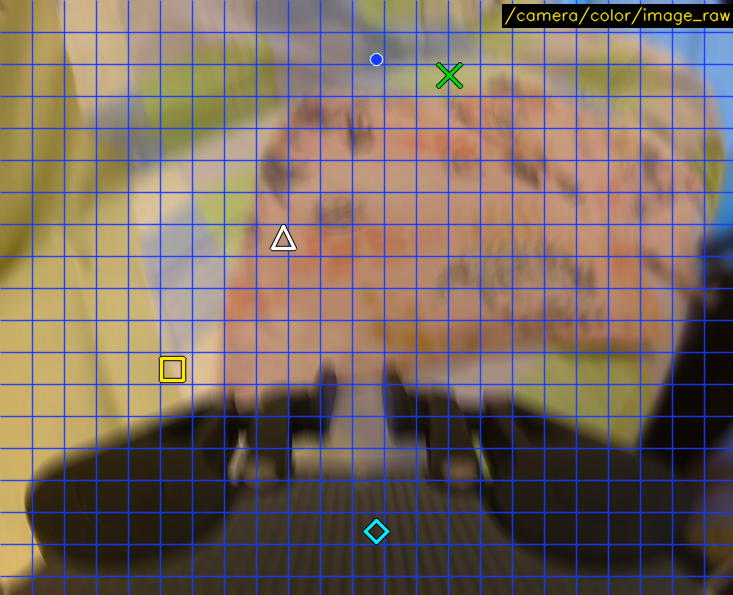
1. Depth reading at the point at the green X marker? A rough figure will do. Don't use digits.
forty-seven centimetres
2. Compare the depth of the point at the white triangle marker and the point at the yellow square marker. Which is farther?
the point at the white triangle marker
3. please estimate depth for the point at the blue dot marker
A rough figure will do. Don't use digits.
forty-six centimetres
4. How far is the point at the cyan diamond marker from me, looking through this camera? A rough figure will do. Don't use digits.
five centimetres
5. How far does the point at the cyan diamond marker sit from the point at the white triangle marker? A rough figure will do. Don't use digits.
twenty-one centimetres
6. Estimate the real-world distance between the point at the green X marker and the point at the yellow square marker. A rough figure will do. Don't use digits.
fifty-six centimetres
